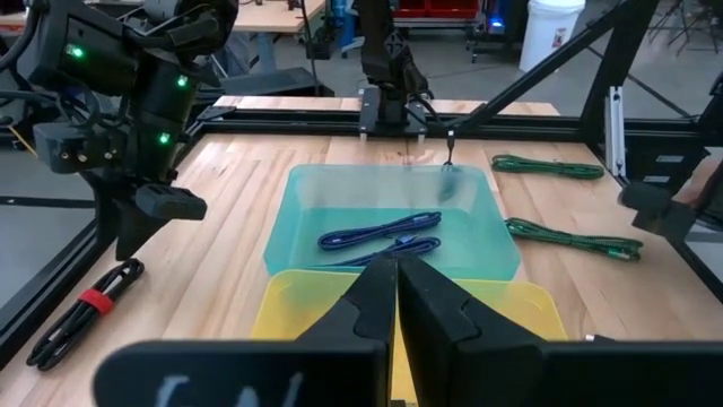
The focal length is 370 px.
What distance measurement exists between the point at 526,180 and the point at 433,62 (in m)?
3.460

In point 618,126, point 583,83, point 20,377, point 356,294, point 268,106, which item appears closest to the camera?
point 356,294

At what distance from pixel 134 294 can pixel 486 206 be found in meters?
0.424

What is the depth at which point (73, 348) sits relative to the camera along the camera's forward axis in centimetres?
35.4

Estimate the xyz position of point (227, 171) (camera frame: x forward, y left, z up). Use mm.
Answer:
(608, 228, 59)

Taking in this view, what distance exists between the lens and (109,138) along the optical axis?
12.65 inches

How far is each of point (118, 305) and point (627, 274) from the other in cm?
58.2

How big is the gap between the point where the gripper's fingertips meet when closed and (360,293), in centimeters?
3.4

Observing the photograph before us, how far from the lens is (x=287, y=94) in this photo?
134.7 cm

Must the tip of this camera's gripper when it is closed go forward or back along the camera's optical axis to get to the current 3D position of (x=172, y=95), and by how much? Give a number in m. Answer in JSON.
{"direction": "forward", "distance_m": 0.233}

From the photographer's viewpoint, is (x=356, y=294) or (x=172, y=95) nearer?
(x=356, y=294)

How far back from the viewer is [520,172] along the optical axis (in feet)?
1.974

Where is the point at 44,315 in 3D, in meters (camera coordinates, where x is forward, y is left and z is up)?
(0.380, 0.335, -0.114)

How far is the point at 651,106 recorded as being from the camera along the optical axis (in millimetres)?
2878

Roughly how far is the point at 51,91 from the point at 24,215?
2.182 meters

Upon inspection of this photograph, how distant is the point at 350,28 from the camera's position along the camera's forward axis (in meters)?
3.523

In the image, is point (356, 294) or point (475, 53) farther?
point (475, 53)

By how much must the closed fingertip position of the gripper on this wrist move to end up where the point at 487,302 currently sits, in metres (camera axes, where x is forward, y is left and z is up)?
(0.236, -0.106, -0.071)

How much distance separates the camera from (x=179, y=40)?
326 mm

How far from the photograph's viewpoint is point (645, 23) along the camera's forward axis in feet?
1.803

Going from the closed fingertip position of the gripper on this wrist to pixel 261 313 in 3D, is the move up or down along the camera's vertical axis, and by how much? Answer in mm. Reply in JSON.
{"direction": "down", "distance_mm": 75}

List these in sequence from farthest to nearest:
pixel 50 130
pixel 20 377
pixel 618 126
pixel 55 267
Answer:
1. pixel 618 126
2. pixel 55 267
3. pixel 20 377
4. pixel 50 130

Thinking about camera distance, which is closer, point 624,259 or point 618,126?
point 624,259

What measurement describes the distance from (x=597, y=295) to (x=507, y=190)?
0.204 meters

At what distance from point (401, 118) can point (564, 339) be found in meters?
0.480

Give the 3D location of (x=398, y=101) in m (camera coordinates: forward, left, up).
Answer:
(0.658, -0.060, 0.190)

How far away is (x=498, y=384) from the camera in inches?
1.76
